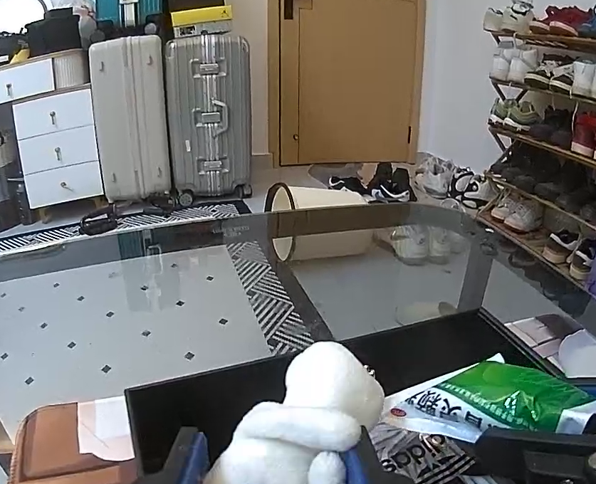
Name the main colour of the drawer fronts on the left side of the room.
White

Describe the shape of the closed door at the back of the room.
The door is a tall, flat rectangle.

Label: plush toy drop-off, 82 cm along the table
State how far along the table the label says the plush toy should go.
The label says it should go 82 cm along the table.

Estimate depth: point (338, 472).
10.1 cm

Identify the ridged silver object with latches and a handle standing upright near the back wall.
A suitcase

